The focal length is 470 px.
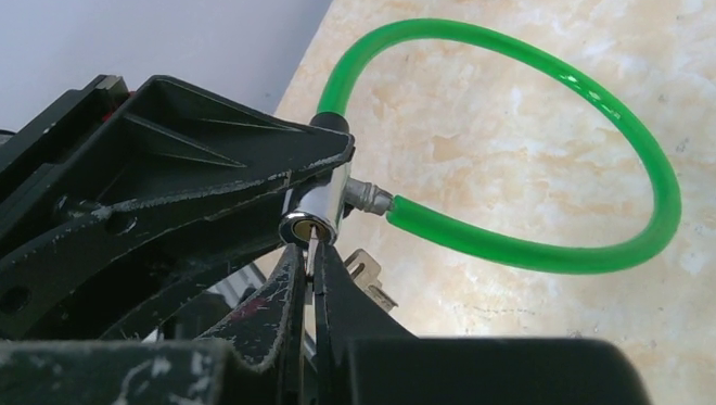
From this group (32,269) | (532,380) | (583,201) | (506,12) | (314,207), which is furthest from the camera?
(506,12)

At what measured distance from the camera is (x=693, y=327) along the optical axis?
291 mm

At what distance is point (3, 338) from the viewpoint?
0.384 ft

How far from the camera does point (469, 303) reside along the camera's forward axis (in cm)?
39.4

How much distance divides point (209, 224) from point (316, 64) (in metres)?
0.523

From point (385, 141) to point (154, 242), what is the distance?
1.216ft

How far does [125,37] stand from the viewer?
576mm

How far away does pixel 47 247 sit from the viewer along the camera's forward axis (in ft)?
0.391

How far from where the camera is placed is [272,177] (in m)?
0.152

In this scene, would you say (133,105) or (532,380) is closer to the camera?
(532,380)

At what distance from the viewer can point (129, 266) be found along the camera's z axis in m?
0.164

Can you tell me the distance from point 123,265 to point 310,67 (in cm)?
54.4

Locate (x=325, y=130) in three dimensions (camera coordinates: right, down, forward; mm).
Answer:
(-12, -26, 169)

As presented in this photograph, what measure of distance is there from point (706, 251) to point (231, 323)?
0.316 metres

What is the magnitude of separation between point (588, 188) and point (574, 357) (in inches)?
14.00

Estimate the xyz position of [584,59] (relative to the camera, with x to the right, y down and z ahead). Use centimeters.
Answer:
(18.1, -11.6, 38.4)

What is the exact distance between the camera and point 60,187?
13.3 centimetres

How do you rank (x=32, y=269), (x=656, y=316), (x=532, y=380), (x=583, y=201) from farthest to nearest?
(x=583, y=201), (x=656, y=316), (x=32, y=269), (x=532, y=380)

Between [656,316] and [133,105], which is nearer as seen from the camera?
[133,105]

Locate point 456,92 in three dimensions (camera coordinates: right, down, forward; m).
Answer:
(0.096, -0.108, 0.465)

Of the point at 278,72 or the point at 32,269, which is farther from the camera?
the point at 278,72

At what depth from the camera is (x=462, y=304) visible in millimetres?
398

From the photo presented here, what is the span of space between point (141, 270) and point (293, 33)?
0.608 metres
